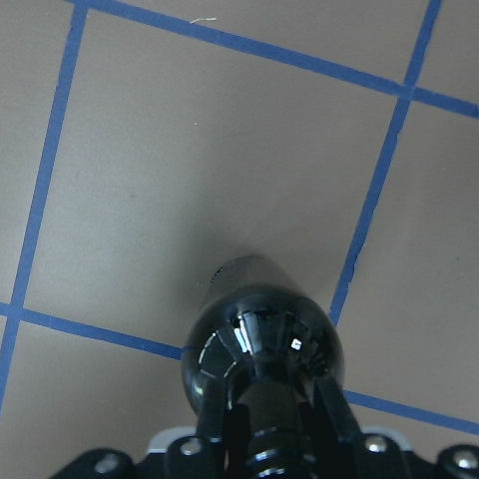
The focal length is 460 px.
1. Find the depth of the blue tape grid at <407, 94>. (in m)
0.339 m.
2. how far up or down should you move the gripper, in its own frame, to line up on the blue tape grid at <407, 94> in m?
Up: 0.146 m.
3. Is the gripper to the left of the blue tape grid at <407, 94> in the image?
Yes.
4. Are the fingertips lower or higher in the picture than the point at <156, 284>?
Lower.
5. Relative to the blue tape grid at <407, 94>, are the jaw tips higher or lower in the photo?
Lower.
